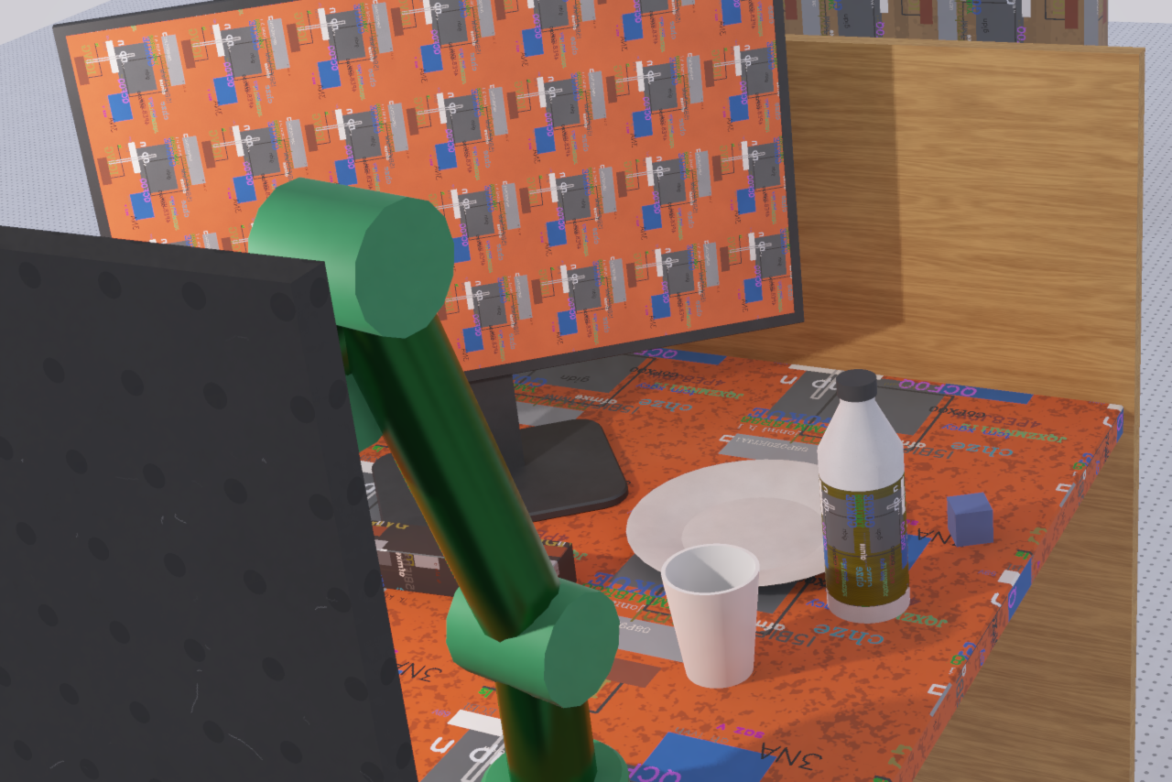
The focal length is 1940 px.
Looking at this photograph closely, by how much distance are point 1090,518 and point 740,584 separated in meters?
0.53

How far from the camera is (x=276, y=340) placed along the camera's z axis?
67.3 cm

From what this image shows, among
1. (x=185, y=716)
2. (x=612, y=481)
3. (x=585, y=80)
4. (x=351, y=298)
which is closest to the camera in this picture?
(x=185, y=716)

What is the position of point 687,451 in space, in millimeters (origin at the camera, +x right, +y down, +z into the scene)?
(93, 56, 1787)

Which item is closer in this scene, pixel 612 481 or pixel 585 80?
pixel 585 80

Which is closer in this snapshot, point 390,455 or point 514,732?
point 514,732

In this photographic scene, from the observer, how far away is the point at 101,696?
2.670 feet

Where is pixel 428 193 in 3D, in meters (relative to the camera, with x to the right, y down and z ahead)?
(-0.133, -0.167, 1.641)

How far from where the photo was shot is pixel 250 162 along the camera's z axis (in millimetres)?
1602

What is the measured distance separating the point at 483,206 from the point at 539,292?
9.5 centimetres

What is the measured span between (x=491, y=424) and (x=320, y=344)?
1075 mm

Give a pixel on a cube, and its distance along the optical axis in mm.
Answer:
(970, 519), 1574 mm

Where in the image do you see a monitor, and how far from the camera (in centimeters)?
(514, 135), 163.4 centimeters

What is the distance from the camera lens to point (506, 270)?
1.68 metres

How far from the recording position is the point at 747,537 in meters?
1.63

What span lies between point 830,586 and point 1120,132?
0.49 metres

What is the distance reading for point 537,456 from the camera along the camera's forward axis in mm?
1790

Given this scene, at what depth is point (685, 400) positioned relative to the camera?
1884 millimetres

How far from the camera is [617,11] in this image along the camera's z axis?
1.61 meters
